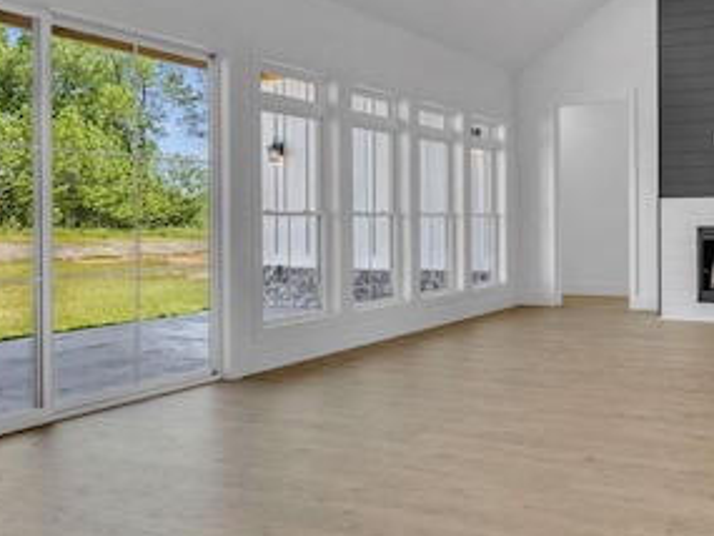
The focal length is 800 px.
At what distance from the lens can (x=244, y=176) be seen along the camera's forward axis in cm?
594

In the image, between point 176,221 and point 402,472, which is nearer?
point 402,472

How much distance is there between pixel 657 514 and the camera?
2.81m

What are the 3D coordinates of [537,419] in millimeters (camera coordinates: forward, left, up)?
(4287, -999, -831)

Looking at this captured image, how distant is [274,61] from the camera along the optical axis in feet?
20.3

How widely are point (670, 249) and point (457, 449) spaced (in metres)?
5.24

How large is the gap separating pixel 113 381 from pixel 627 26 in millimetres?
6662

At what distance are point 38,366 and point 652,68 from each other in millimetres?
6915

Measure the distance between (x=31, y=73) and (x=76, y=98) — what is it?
1.02 ft

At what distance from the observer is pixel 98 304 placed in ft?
16.9

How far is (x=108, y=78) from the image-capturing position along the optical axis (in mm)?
5201

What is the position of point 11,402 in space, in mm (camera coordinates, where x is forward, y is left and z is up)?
(4875, 1815, -722)

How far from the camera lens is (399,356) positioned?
21.2 ft

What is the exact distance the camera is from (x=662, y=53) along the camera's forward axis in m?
8.02

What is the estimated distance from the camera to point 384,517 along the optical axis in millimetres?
3005

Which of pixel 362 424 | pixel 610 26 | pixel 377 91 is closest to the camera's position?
pixel 362 424

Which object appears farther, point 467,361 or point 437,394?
point 467,361

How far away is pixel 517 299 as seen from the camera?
32.1 ft

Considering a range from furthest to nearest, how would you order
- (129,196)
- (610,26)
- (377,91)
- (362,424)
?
(610,26) → (377,91) → (129,196) → (362,424)

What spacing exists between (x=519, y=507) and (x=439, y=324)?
207 inches

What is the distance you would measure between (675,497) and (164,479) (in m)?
2.14

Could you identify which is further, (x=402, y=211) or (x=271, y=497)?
(x=402, y=211)

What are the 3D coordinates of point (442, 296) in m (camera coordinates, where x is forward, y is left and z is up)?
(8.33, -0.93, -0.30)
